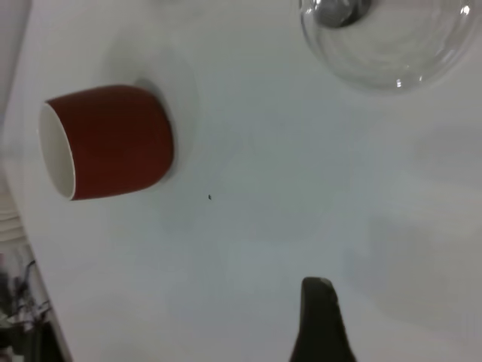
the red cup camera depth: 35.5 cm.
the red cup breadth: 11.4 cm.
